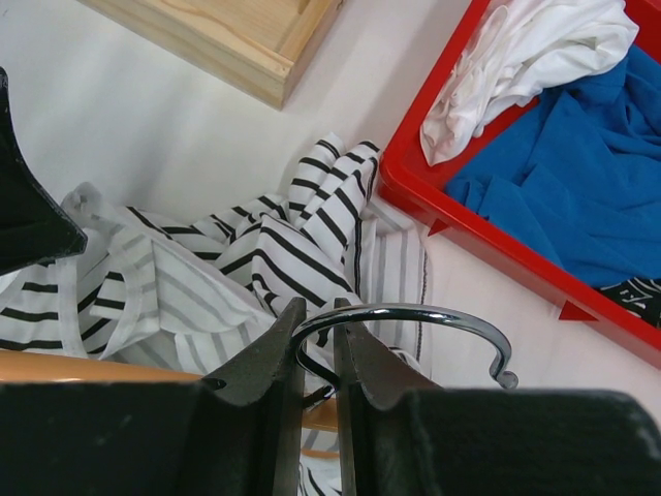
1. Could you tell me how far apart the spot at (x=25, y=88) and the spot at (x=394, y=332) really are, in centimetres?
35.8 cm.
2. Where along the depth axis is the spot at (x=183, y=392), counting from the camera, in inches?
1.3 in.
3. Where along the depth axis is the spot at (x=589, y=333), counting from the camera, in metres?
0.379 m.
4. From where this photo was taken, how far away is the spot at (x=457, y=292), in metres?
0.361 m.
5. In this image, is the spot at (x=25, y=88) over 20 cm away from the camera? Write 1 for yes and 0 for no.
1
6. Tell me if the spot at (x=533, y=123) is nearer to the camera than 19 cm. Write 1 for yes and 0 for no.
0
